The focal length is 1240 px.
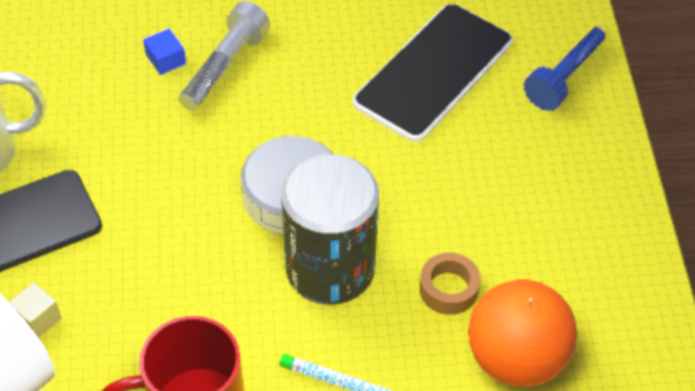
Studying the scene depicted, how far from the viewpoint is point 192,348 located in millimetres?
936

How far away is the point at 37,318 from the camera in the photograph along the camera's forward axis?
965mm

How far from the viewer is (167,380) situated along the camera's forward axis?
95.2 cm

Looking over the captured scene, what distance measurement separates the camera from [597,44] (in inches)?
45.35

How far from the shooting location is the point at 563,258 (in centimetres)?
103.4

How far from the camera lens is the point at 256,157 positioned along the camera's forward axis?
1.049 meters

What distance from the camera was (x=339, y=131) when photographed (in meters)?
1.113
